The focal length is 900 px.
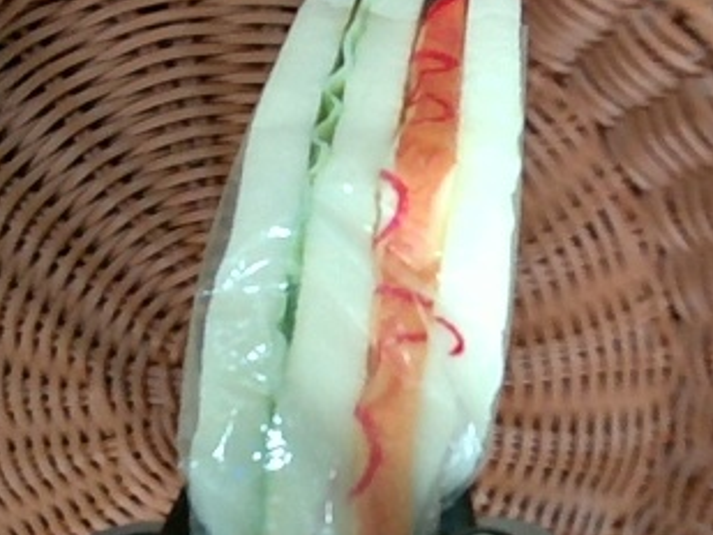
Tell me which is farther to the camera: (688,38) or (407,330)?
(688,38)

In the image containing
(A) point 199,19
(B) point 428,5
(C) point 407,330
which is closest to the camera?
(C) point 407,330

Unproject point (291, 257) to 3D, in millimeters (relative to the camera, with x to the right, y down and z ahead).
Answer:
(-10, -2, 139)

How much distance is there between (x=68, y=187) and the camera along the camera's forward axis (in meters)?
0.230

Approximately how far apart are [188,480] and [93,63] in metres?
0.125

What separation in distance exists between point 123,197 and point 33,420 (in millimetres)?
63

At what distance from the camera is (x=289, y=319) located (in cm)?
13.6

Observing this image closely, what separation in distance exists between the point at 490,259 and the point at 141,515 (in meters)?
0.152

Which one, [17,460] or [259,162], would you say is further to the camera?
[17,460]

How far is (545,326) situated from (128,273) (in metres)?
0.109

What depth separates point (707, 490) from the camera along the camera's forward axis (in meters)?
0.228

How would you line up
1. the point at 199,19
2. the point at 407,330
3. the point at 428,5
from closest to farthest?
the point at 407,330
the point at 428,5
the point at 199,19

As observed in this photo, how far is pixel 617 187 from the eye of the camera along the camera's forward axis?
22.1cm

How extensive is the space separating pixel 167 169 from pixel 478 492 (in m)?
0.117

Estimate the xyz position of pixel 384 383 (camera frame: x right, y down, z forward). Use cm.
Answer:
(0.4, 1.7, 13.2)

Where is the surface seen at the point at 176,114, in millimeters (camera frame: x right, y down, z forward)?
(-45, -39, 226)

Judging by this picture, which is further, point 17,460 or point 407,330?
point 17,460

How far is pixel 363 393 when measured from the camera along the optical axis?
0.132 metres

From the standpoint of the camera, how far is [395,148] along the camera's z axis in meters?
0.145

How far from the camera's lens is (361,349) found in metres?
0.133

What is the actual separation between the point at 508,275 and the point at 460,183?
0.66 inches

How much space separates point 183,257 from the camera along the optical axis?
0.238m

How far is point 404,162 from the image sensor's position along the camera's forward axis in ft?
0.472
